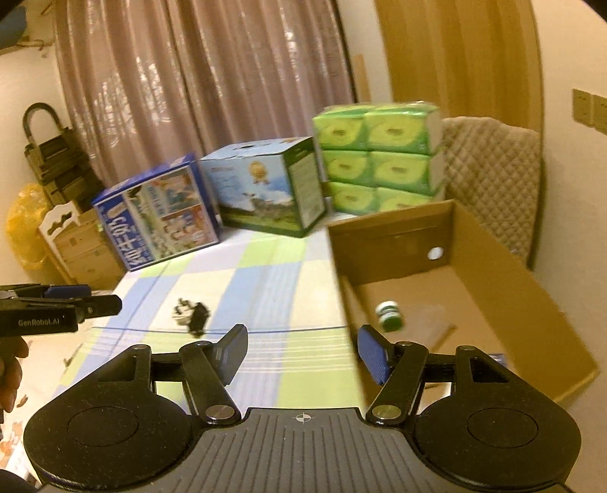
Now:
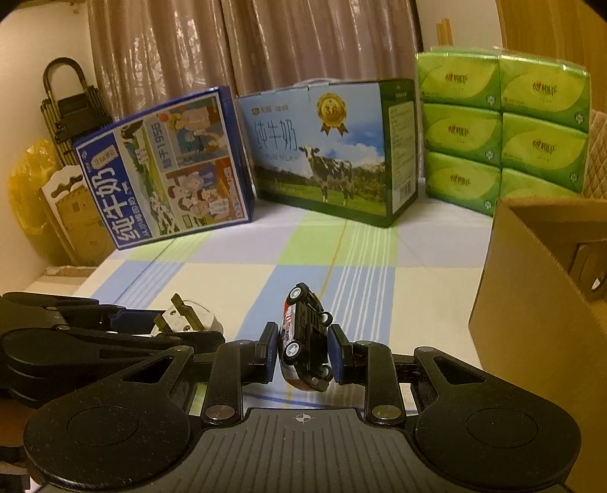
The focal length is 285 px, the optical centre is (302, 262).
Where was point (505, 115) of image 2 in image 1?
[372, 152]
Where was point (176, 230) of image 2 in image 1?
[171, 254]
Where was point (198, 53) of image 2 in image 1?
[161, 94]
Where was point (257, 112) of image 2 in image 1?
[214, 171]
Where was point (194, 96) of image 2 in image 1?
[174, 168]
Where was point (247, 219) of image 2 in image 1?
[217, 241]
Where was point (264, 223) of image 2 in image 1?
[228, 243]
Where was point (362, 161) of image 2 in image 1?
[280, 200]
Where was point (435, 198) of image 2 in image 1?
[338, 211]
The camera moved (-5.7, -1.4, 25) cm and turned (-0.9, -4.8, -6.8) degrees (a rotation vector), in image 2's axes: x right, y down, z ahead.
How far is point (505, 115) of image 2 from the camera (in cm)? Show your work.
Match in image 1: (372, 152)
Lens distortion: too large to triangulate
Depth ≈ 26.6 cm
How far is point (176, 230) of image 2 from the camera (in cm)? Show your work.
Match in image 1: (171, 254)
Lens distortion: too large to triangulate
Depth ≈ 45.9 cm
